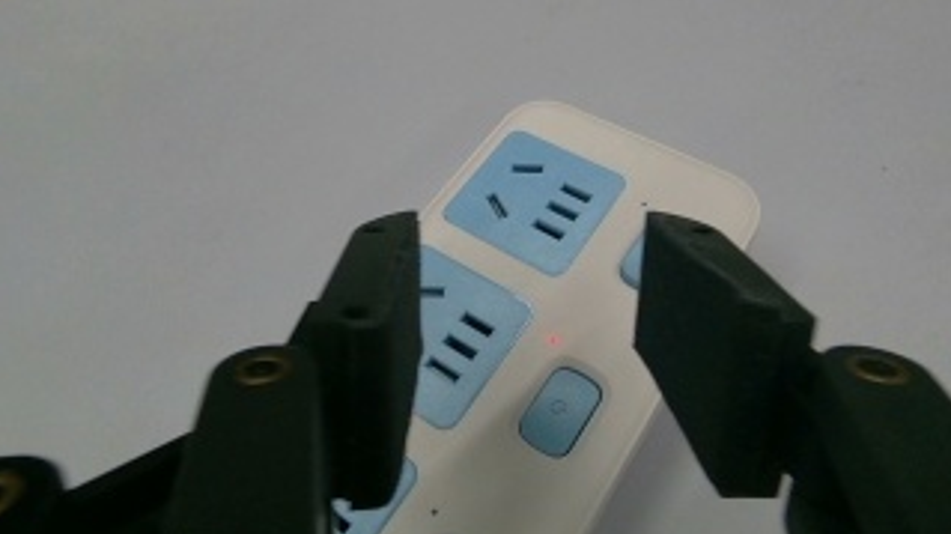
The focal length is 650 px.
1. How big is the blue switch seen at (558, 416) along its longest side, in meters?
0.017m
